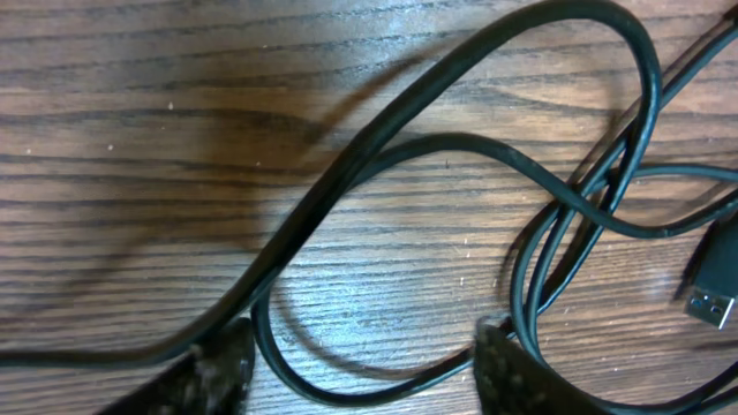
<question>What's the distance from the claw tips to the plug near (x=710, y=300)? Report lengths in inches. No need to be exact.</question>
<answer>5 inches.</answer>
